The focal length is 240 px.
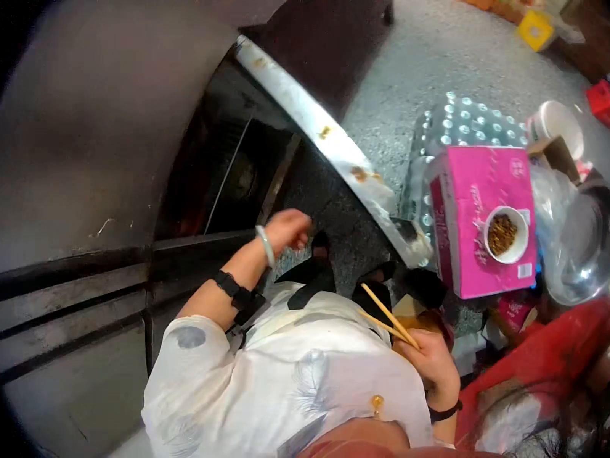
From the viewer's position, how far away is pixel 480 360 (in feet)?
2.636

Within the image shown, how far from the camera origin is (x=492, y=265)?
15.75 inches

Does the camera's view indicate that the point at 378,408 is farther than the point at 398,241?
No

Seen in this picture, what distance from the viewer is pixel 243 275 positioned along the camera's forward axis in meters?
0.360

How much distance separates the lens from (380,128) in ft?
3.578

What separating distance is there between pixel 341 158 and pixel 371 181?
0.189ft

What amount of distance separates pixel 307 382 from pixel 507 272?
511 millimetres

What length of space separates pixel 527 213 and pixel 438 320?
2.345 feet

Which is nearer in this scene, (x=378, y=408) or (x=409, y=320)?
(x=378, y=408)

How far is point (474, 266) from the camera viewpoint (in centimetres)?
41.4

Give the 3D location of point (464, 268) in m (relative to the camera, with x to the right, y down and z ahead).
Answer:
(0.344, 0.083, 0.421)

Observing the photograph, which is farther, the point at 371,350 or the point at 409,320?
the point at 409,320

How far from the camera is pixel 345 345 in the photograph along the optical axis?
0.244 m

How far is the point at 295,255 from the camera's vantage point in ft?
4.068

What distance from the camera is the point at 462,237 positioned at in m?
0.421

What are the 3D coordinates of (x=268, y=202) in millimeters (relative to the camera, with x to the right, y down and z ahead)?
(-174, -127, 1123)

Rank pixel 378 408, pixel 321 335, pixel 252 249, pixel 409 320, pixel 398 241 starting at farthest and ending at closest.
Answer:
pixel 409 320
pixel 252 249
pixel 398 241
pixel 321 335
pixel 378 408

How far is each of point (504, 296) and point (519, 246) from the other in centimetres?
83.6

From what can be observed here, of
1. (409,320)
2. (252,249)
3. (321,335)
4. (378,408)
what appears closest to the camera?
(378,408)

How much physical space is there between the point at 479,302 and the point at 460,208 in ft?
3.057

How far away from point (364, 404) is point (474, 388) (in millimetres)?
428

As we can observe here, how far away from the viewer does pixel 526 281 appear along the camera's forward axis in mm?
376

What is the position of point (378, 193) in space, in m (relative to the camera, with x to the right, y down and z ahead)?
(0.107, -0.053, 0.333)
